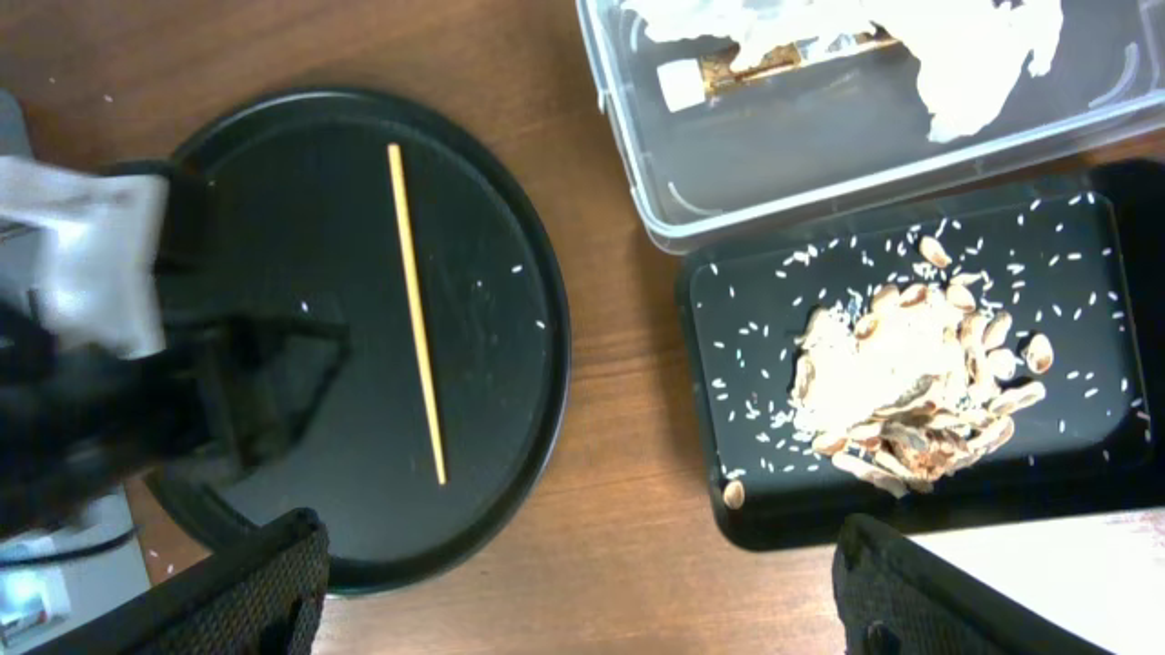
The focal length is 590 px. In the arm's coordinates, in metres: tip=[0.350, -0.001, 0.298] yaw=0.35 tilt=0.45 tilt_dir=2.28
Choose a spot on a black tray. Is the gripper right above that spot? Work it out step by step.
Black tray: at (1082, 466)
Going straight down, the gripper lands at: (655, 376)
Gap right in the picture ≈ 0.255 m
Gap up in the picture ≈ -0.049 m
Picture right, in the arm's axes = (cos(yaw), sin(yaw)) = (cos(0.35), sin(0.35)) = (0.939, 0.343)
Picture up, in the arm's axes = (-sin(yaw), cos(yaw)) = (-0.343, 0.939)
Move = gap right · picture right + gap up · picture up = 0.255 · (0.939, 0.343) + (-0.049) · (-0.343, 0.939) = (0.256, 0.041) m
Target = tip + move = (0.350, -0.001) + (0.256, 0.041) = (0.606, 0.040) m
Distance to move = √(0.256² + 0.041²) = 0.259 m
Lined up (within 0.02 m)? 0.259 ≥ 0.02, so no
